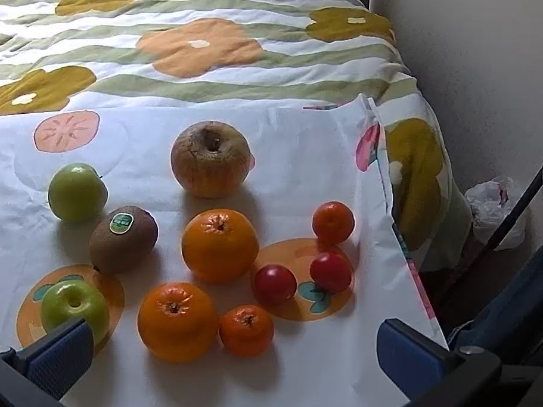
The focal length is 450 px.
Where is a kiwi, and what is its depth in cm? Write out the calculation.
Position in the image: (123, 239)
Endpoints: (94, 267), (149, 213)
Apparent size = sqrt((149 - 94)^2 + (267 - 213)^2) = 77 px
Actual size: about 6.5 cm
Distance from the camera = focal length * actual size / apparent size = 450 * 6.5 / 77 = 38.0 cm
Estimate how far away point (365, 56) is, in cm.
90.0
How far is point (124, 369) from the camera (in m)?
0.314
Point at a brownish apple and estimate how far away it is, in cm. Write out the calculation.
Position in the image: (210, 158)
Endpoints: (178, 182), (244, 136)
Apparent size = sqrt((244 - 178)^2 + (182 - 136)^2) = 80 px
Actual size: about 7.3 cm
Distance from the camera = focal length * actual size / apparent size = 450 * 7.3 / 80 = 41.1 cm
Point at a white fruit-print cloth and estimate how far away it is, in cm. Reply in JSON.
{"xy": [130, 387], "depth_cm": 30.5}
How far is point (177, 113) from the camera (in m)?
0.519
